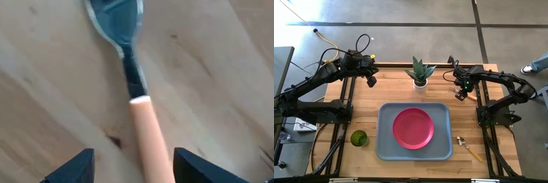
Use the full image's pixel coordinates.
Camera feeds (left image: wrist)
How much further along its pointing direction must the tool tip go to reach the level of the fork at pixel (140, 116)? 2.6 cm more.
